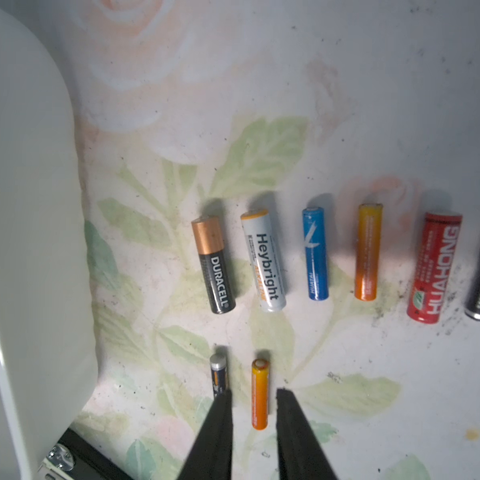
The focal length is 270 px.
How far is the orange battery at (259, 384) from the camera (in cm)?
17.1
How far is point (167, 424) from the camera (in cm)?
19.5
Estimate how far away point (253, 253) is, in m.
0.131
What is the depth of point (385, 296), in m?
0.138
